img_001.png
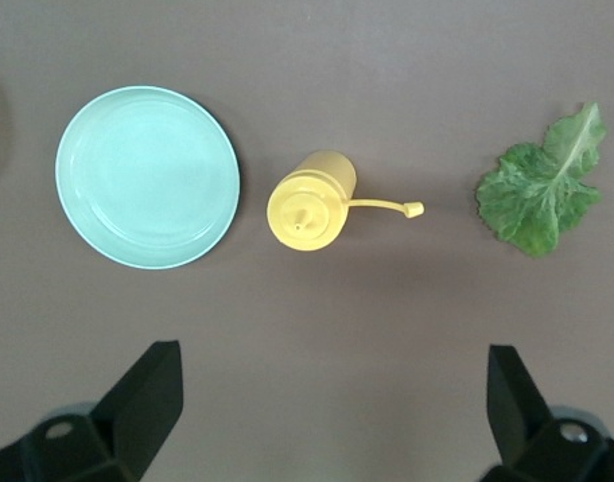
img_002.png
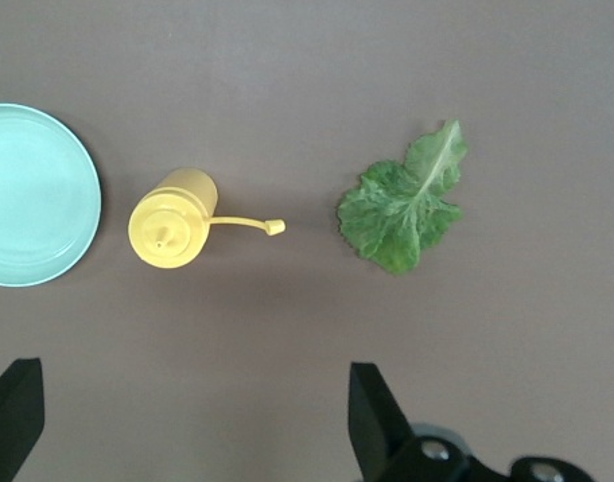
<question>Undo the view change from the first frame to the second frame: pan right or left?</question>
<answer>Left.</answer>
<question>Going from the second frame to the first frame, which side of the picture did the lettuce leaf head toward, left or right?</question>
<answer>Right.</answer>
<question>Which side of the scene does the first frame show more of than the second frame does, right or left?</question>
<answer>Left.</answer>
